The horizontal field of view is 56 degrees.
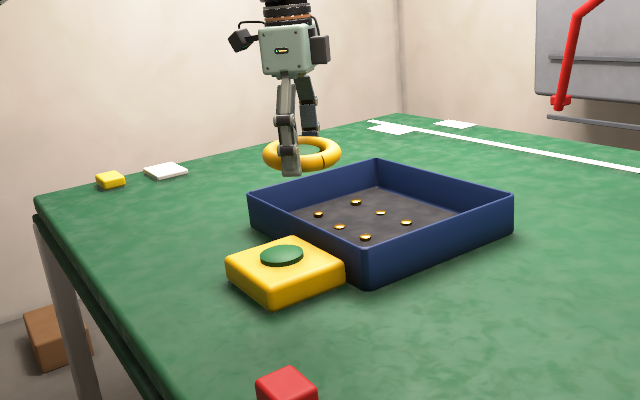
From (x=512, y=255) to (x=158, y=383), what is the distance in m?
0.587

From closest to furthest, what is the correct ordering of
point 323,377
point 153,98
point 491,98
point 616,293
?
point 323,377, point 616,293, point 153,98, point 491,98

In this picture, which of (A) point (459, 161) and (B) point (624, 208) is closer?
(B) point (624, 208)

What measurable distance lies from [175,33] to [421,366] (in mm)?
2219

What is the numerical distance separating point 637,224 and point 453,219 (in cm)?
35.7

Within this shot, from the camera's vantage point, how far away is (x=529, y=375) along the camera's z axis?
686 millimetres

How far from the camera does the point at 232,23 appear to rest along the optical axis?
2725 mm

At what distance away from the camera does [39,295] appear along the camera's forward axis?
2.526 m

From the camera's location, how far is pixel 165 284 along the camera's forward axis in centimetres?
100.6

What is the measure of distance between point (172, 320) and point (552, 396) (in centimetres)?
52.9

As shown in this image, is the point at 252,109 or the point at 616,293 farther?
the point at 252,109

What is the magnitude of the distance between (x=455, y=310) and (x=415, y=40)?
2545 millimetres

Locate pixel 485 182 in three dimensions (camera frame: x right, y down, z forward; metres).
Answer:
(0.376, -0.040, 1.358)

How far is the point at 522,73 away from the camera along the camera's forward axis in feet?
8.666

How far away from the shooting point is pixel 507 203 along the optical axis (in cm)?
103.7

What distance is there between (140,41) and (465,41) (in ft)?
4.924

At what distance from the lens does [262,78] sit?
2.869 m

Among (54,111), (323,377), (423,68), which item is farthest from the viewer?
(423,68)

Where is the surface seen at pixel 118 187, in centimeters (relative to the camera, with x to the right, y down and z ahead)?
(-54.1, -3.4, 160.4)

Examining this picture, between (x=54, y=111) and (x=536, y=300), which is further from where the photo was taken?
(x=54, y=111)

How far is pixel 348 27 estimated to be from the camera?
3.071 meters

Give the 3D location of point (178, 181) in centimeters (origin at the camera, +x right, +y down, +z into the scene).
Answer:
(-38.0, -5.0, 160.5)

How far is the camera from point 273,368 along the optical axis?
2.449 feet
